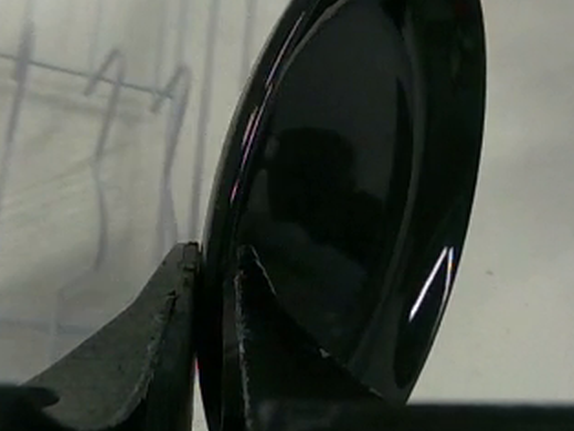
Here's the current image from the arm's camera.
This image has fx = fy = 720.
Estimate the camera's range to the spot at (498, 53). (in inches)
=> 18.9 inches
I want to know how far the spot at (498, 53) is from the spot at (560, 68). (in inches)
=> 2.4 inches
Depth estimate for the spot at (560, 68), please. (in inches)
=> 20.1 inches
Can you tell me which is farther away, the spot at (201, 145) or the spot at (529, 57)?
=> the spot at (529, 57)
How far is the spot at (529, 57) away from the spot at (472, 94) (inches)?
=> 11.7 inches
Say which is more distant from the camera: the spot at (520, 21) or the spot at (178, 174).
=> the spot at (520, 21)
What's the depth of the spot at (472, 94) in this frame (inches)?
=> 9.0 inches
